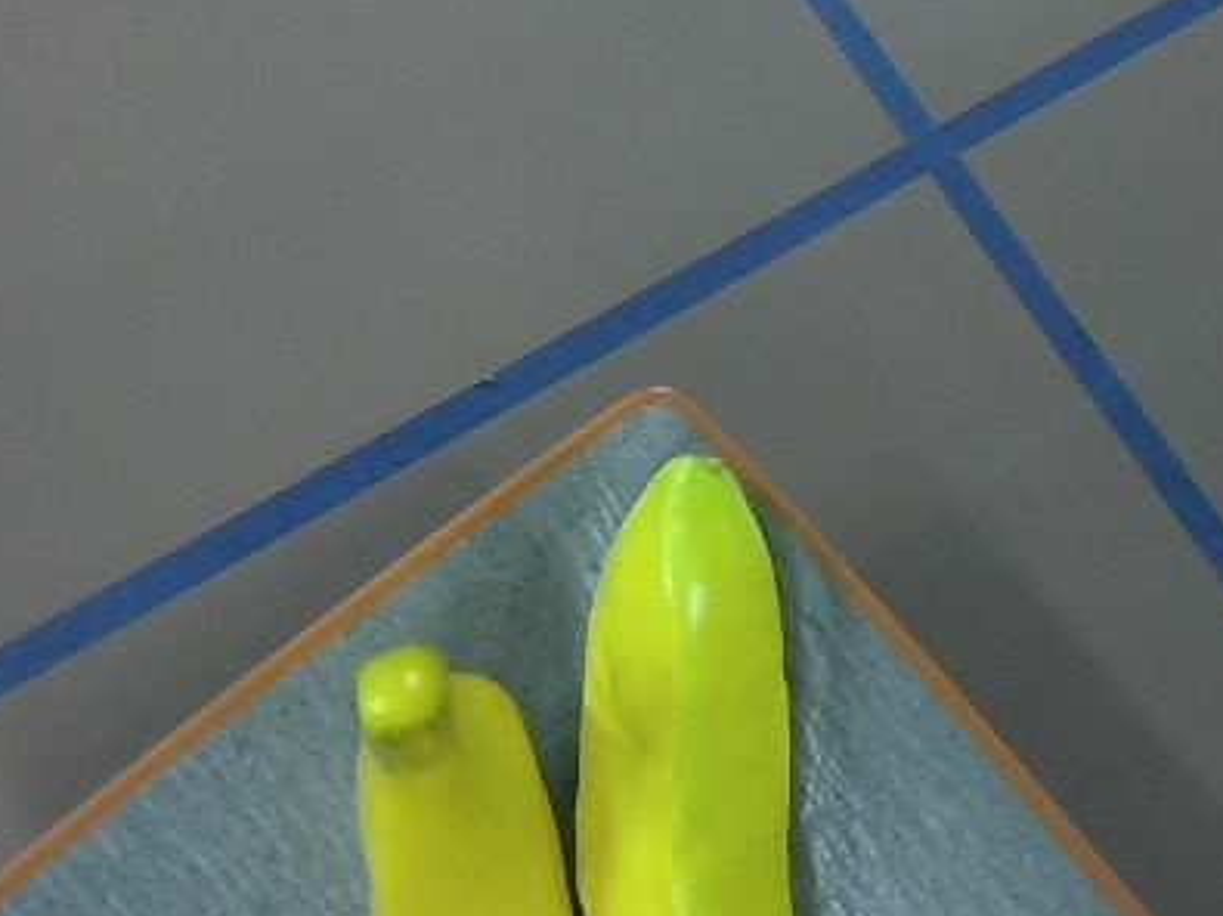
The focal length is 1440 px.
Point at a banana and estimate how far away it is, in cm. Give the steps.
Position in the image: (465, 871)
Edge pixels: (366, 851), (557, 829)
Size in pixels = sqrt((557 - 366)**2 + (851 - 829)**2) = 192 px
True size ~ 3.3 cm
Depth = focal length * true size / size in pixels = 1440 * 3.3 / 192 = 24.8 cm
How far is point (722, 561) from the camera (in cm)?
26.3
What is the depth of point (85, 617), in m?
0.327
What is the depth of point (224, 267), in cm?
35.8
